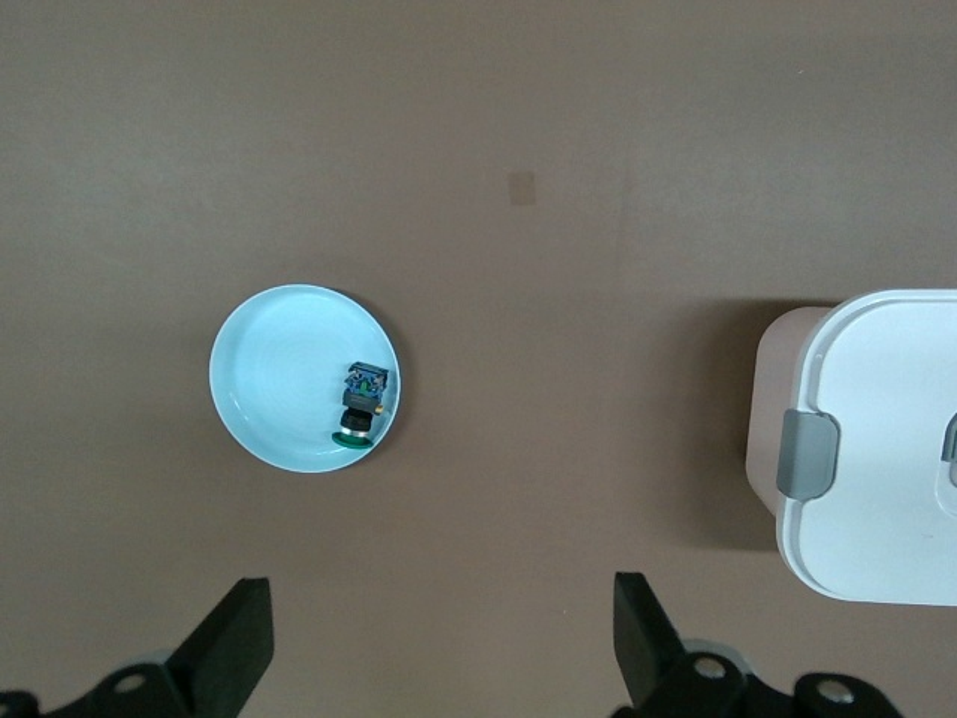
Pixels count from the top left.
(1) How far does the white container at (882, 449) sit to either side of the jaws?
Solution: 29.7 cm to the right
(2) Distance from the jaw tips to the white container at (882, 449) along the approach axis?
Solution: 24.8 cm
